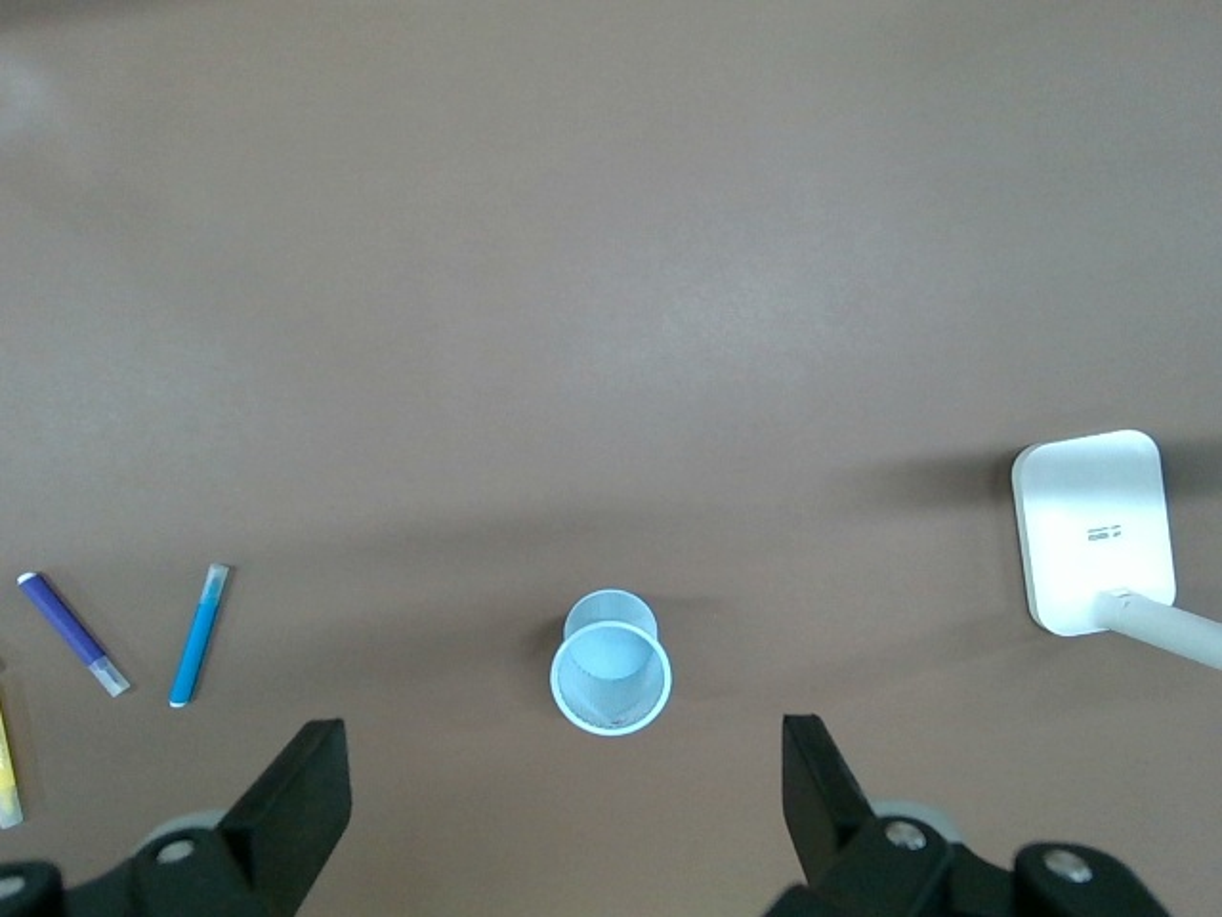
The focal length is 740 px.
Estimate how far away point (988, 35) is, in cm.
59.9
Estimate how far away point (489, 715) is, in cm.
65.7
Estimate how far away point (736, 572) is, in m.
0.642
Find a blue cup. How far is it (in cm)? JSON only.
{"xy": [611, 673], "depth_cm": 63.8}
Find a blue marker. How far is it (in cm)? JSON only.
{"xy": [199, 635], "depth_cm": 64.1}
